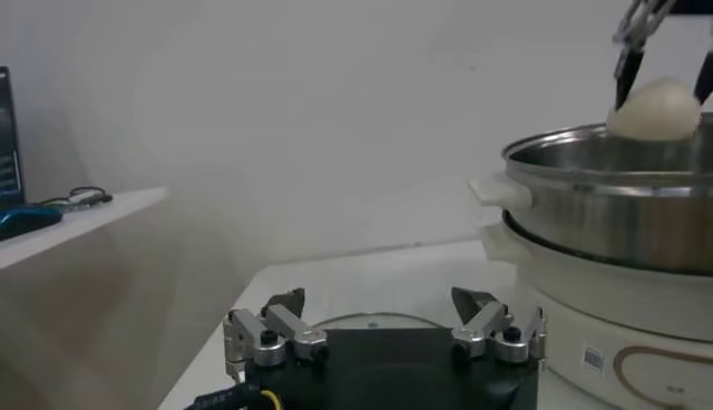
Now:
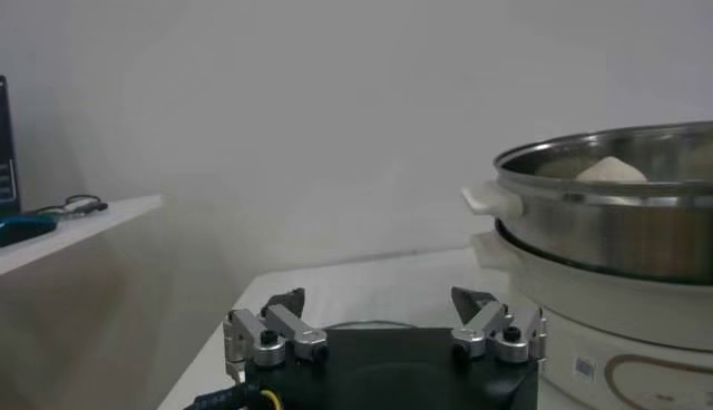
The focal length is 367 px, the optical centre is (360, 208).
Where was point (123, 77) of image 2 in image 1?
[125, 68]
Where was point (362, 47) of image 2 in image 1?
[366, 37]
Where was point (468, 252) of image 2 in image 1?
[475, 244]
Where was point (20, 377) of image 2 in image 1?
[28, 367]
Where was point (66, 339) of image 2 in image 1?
[72, 330]
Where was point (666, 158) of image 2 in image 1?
[678, 148]
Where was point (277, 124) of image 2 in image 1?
[281, 115]
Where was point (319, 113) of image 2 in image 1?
[323, 104]
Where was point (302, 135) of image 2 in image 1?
[306, 127]
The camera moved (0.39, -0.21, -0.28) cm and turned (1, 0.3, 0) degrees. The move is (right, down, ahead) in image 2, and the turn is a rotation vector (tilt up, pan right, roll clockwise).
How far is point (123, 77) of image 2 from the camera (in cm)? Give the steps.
Match in image 1: (125, 68)
Lens distortion: small
Without the rotation = (125, 68) rotated by (-1, -0.3, 0) degrees = (124, 75)
Parallax in y = 75 - 77 = -2 px, too small to triangulate
Depth by eye: about 69.4 cm
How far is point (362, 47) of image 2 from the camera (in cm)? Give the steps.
Match in image 1: (366, 37)
Lens distortion: small
Without the rotation = (366, 37) rotated by (-1, -0.3, 0) degrees = (364, 45)
Parallax in x = 364 - 362 = 2 px, too small to triangulate
Depth by eye: about 65.5 cm
